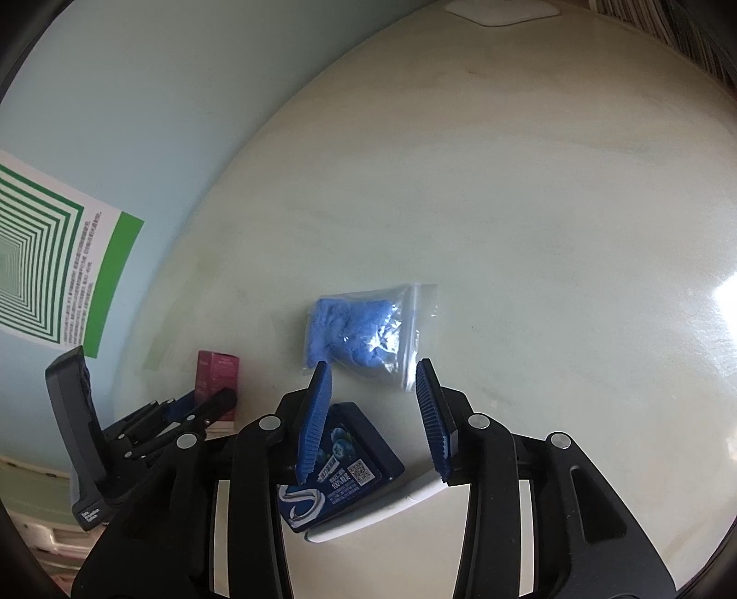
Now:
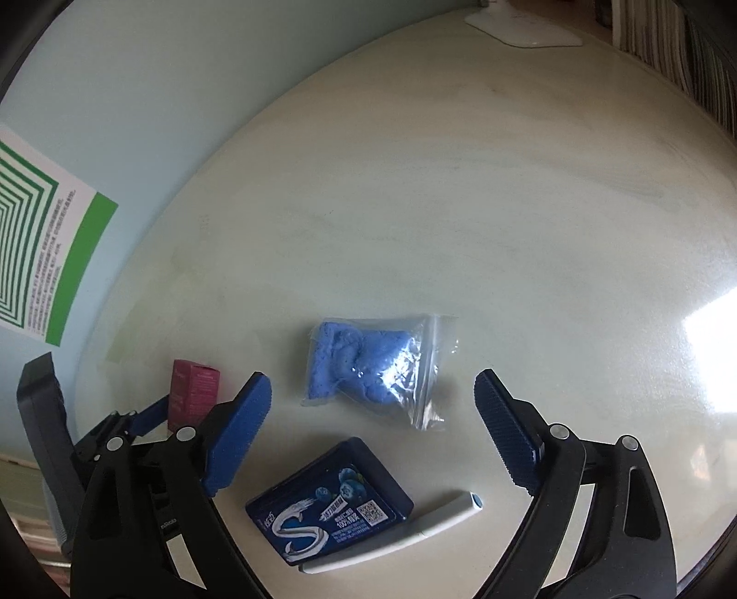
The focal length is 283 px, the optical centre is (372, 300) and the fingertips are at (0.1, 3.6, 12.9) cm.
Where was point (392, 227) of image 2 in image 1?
[382, 211]
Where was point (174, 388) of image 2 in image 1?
[199, 375]
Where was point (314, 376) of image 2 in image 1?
[311, 346]
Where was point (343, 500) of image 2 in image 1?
[335, 460]
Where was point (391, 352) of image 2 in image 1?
[373, 319]
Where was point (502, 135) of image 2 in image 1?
[479, 114]
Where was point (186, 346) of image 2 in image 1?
[211, 339]
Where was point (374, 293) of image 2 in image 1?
[364, 270]
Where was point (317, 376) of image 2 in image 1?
[312, 346]
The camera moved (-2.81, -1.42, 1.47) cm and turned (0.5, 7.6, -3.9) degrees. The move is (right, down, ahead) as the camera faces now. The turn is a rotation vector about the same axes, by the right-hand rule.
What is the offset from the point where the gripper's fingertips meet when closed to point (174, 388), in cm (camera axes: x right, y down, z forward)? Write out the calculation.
Match in image 1: (199, 375)
Lens distortion: too large to triangulate
Estimated depth ≈ 14.3 cm
Right of the camera ≈ -12.7 cm
Down from the camera ≈ 5.7 cm
Offset = (right, down, depth) - fingertips = (-12.7, 5.7, 14.3) - (0.1, 3.6, 12.9) = (-12.8, 2.1, 1.4) cm
If I closed now, would that point be between the fingertips? no
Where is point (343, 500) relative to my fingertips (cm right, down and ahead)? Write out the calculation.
Match in image 1: (335, 460)
Lens distortion: noticeable, but triangulation still works here
With the camera's turn undone = (335, 460) rotated by (-0.5, -7.6, 3.9) degrees = (284, 464)
Parallax in x = 284 - 343 = -59 px
Pixels from centre = 284 - 372 = -88 px
Depth = (focal length · move right - pixels from centre · move ahead) / parallax = (283 · (-2.81) - (-88) · 1.47) / (-59) = (-795.23 - (-129.36)) / (-59) = -665.87 / (-59) = 11.3 cm
Right of the camera ≈ -1.4 cm
Down from the camera ≈ 9.8 cm
Offset = (right, down, depth) - fingertips = (-1.4, 9.8, 11.3) - (0.1, 3.6, 12.9) = (-1.5, 6.2, -1.6) cm
If I closed now, would that point be between the fingertips? no
